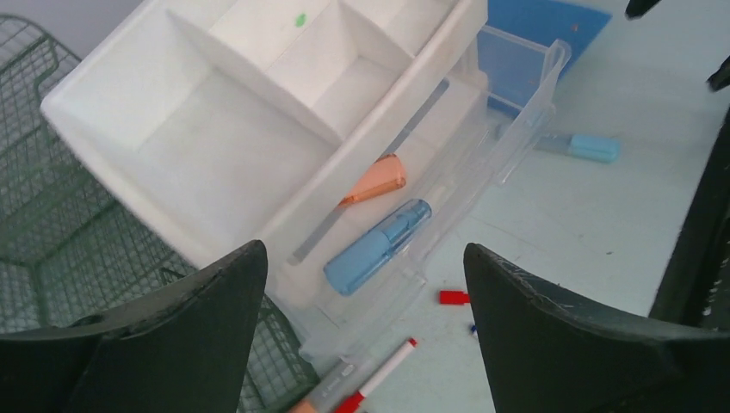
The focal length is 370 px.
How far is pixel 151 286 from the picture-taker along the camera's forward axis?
0.477m

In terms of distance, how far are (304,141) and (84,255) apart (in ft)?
1.597

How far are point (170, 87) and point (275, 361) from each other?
286 millimetres

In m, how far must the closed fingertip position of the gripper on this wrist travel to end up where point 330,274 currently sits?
0.103

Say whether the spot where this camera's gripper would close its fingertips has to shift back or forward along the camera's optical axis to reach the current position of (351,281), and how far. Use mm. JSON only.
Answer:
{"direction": "forward", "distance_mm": 91}

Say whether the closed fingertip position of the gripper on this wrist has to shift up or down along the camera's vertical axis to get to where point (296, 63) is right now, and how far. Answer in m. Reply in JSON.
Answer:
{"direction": "up", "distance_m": 0.103}

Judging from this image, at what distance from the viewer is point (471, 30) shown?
0.736 ft

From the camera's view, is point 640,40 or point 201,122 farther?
point 640,40

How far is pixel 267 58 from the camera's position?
25.5 centimetres

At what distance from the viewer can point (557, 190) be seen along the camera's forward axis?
1.246ft

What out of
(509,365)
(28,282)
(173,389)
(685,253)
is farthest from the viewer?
(28,282)

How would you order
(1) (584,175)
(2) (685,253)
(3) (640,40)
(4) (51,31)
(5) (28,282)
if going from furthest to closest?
(5) (28,282), (4) (51,31), (3) (640,40), (1) (584,175), (2) (685,253)

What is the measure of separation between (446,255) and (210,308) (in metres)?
0.315

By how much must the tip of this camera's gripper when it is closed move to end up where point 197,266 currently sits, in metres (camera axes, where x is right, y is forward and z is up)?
(-0.083, 0.035, -0.012)

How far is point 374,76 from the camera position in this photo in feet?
0.766

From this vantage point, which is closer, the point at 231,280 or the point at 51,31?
the point at 231,280

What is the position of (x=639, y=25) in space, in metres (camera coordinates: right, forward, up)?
(0.315, 0.423, 0.211)

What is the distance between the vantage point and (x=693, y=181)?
34.7 centimetres

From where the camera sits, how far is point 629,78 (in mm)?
402

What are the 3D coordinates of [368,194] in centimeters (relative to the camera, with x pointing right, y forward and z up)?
(0.1, 27.1, 1.0)

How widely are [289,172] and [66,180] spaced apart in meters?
0.482

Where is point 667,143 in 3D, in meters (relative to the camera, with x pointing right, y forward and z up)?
(0.301, 0.366, 0.065)

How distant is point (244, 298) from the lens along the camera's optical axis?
4.95 inches

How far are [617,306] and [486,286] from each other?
11.18 inches

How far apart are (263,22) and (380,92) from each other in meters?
0.090

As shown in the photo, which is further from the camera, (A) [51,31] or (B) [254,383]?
(A) [51,31]

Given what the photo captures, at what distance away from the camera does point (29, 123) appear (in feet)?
1.530
